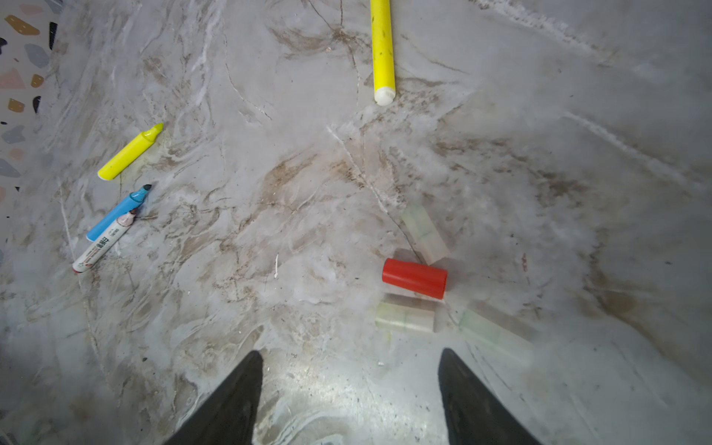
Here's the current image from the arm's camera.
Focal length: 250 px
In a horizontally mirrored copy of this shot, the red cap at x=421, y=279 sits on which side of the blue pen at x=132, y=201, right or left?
Left
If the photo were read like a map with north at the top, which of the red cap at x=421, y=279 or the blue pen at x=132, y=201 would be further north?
The blue pen
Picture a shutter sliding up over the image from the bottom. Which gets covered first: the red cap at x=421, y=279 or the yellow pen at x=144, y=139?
The red cap
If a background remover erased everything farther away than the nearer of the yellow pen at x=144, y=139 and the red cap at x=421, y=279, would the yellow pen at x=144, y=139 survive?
No
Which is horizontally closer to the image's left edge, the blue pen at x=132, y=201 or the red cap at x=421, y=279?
The blue pen
